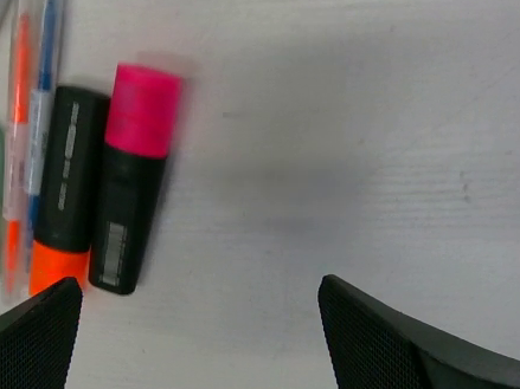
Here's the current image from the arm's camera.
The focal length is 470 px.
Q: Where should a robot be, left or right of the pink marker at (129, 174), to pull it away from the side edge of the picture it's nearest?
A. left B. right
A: B
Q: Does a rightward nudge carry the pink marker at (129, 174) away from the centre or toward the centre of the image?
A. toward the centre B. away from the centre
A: A
